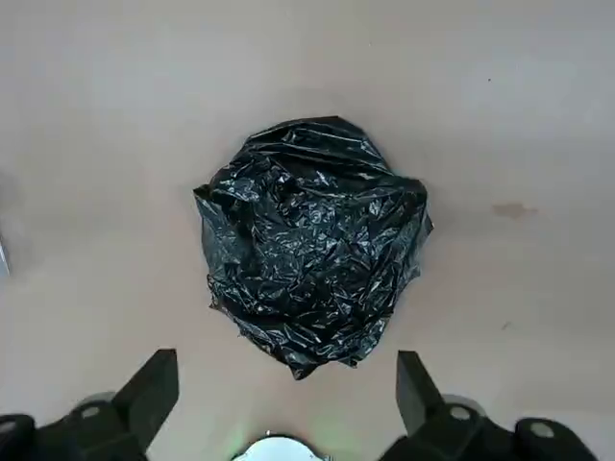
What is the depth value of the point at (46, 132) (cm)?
53.6 centimeters
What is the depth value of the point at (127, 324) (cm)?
64.0 centimeters
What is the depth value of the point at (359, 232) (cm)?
56.3 centimeters
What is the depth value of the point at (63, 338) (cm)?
65.3 centimeters
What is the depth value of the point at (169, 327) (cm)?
64.0 centimeters
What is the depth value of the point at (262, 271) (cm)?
59.6 centimeters
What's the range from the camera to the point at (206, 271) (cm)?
60.2 centimeters
